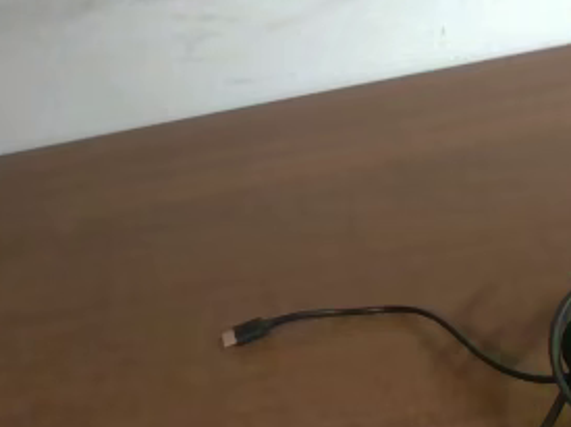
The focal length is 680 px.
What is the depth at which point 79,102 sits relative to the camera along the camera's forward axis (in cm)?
62.6

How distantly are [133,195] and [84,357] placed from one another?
0.17 metres

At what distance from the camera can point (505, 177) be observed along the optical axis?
439mm

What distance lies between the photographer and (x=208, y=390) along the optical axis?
33.6cm

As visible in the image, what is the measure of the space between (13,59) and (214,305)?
0.35 m

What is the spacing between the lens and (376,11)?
58.4 cm

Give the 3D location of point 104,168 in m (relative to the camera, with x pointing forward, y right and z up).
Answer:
(0.568, -0.151, 0.038)

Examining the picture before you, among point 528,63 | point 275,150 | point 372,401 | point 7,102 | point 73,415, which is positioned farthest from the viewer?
point 7,102

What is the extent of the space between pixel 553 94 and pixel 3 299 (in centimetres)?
42.7

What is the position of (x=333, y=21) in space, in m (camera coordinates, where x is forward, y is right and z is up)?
(0.589, 0.042, 0.170)

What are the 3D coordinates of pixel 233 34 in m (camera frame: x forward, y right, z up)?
(0.594, -0.046, 0.160)

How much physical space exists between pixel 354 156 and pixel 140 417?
0.25m

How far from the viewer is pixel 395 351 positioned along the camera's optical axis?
332 millimetres

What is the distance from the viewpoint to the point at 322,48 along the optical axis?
0.60 metres

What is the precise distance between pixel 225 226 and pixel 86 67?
0.821ft

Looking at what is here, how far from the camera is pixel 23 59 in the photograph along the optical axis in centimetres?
60.3

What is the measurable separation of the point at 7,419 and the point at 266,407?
13.5cm

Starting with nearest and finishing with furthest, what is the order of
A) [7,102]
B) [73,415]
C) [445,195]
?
[73,415] → [445,195] → [7,102]

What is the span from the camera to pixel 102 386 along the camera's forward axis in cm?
35.2

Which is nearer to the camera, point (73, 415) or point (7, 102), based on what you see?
point (73, 415)

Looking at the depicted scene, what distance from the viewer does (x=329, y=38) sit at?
59.7cm

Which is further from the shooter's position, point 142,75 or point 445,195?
point 142,75

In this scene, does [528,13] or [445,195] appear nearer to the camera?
[445,195]
